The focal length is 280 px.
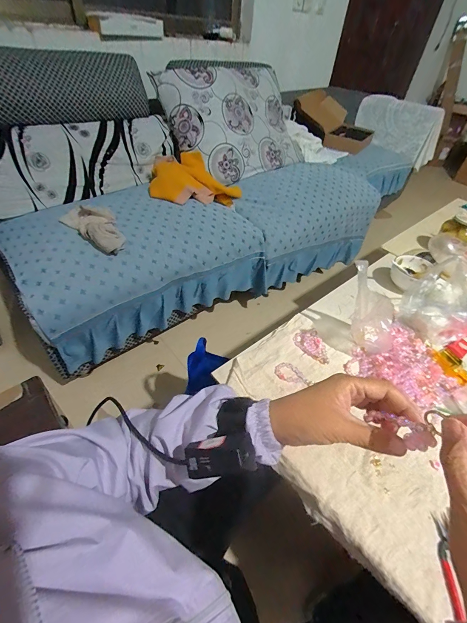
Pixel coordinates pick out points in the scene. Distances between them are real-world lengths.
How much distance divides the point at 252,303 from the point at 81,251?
852mm

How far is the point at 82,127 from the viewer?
3.908 feet

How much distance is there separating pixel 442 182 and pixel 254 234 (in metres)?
1.807

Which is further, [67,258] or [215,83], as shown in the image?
[215,83]

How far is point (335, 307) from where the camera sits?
2.539ft

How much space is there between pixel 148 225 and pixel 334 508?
1025 mm

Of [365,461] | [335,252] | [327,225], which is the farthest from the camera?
[335,252]

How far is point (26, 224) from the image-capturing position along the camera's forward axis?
105.8 centimetres

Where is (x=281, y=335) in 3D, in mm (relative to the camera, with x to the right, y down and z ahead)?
(115, 57, 678)

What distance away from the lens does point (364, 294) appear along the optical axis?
591 millimetres

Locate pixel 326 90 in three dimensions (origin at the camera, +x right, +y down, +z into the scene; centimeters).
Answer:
(68.4, -162.3, 207.6)

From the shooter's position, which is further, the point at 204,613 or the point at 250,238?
the point at 250,238

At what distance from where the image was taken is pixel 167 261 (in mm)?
1016

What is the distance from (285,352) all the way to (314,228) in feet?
2.975

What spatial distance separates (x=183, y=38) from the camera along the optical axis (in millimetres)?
1461

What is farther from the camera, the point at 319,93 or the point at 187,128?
the point at 319,93

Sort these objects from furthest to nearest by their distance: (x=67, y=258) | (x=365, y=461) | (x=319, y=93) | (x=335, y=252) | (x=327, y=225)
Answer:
1. (x=319, y=93)
2. (x=335, y=252)
3. (x=327, y=225)
4. (x=67, y=258)
5. (x=365, y=461)

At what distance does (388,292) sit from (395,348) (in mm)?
260

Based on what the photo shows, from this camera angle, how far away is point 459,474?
18.9 cm

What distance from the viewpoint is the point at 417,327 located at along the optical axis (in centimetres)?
71.7

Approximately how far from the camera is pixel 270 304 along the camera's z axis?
156.0 cm

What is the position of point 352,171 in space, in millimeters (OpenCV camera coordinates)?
(693, -814, 1651)

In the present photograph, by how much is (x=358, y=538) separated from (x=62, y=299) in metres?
0.905
